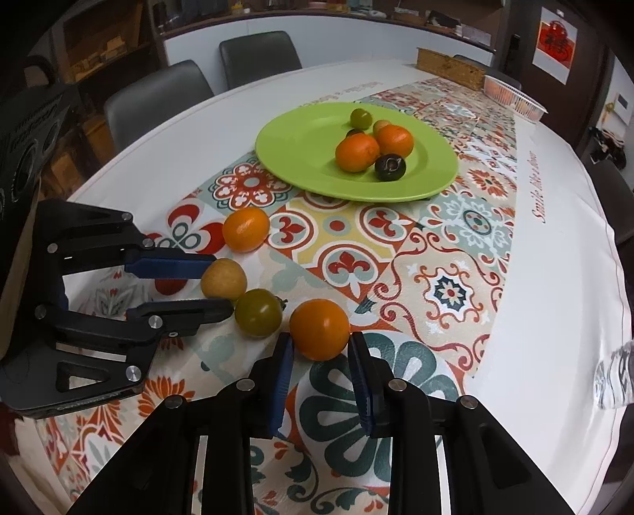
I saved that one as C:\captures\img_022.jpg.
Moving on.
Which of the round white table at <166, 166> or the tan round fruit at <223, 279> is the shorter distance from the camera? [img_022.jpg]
the tan round fruit

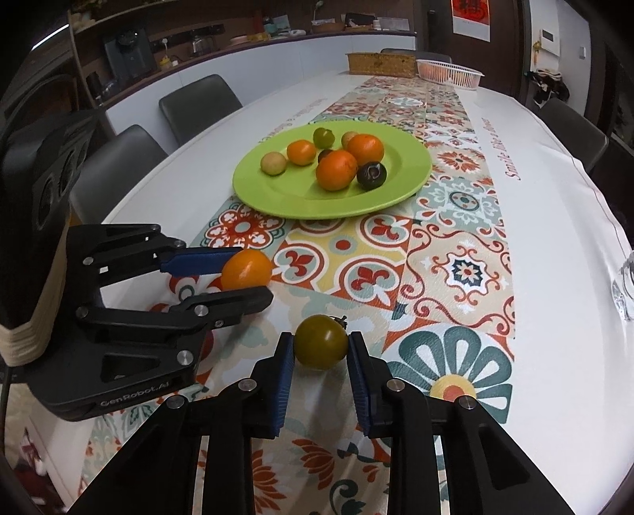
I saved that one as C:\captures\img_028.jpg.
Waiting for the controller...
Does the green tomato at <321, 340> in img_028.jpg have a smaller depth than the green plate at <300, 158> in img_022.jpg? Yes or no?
yes

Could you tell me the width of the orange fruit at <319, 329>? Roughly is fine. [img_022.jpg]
29 millimetres

